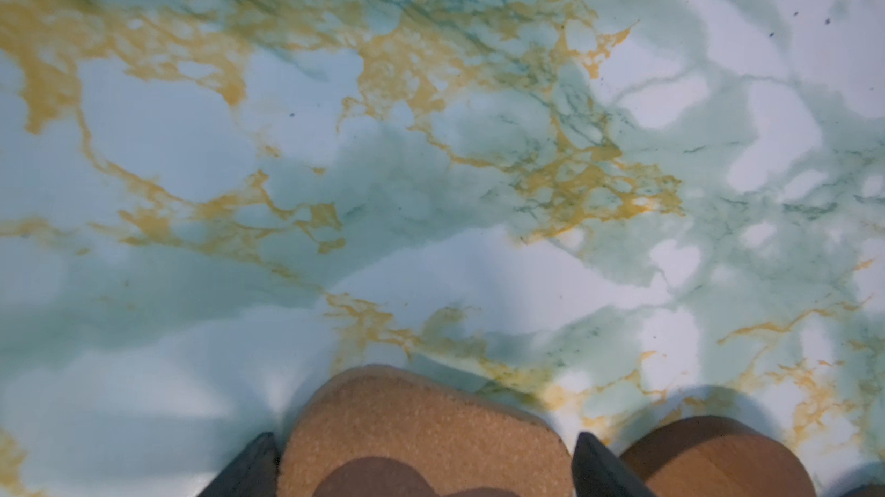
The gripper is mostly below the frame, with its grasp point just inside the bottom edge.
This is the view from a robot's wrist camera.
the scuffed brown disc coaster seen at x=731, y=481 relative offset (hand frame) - 10.7cm to the right, 3.7cm down, 1.4cm forward.
